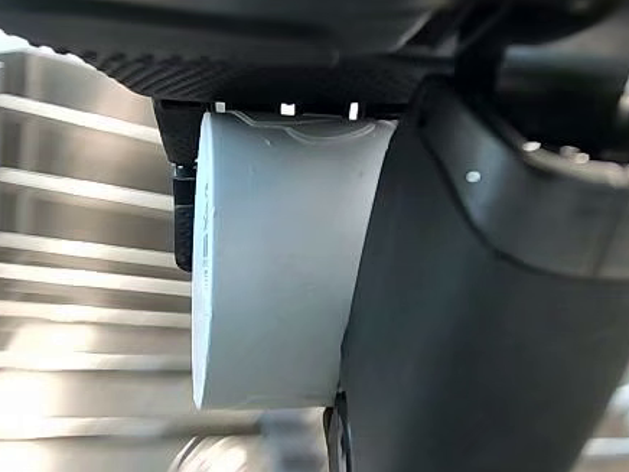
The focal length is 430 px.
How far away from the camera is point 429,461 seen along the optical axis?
6.0 cm

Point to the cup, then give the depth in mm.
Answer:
(277,251), 70 mm

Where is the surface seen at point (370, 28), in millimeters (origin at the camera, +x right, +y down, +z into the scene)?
(6, -24, 49)

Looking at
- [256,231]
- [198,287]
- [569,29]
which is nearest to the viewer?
[569,29]

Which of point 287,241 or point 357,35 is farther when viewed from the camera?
point 287,241

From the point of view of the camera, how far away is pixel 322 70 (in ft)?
0.214

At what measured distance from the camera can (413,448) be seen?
0.197 ft

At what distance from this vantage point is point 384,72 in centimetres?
6.5

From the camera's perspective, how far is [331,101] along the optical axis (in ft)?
0.261

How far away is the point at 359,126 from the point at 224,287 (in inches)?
1.48

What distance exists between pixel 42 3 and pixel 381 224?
0.049m

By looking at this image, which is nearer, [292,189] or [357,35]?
[357,35]

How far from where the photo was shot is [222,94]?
0.258ft

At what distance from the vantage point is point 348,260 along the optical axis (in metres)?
0.071

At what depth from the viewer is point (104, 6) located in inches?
1.80

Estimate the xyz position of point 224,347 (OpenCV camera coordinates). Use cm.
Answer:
(-1.5, 1.9, 7.2)

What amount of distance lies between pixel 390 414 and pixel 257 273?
29 mm

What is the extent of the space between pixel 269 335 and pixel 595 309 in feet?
0.149
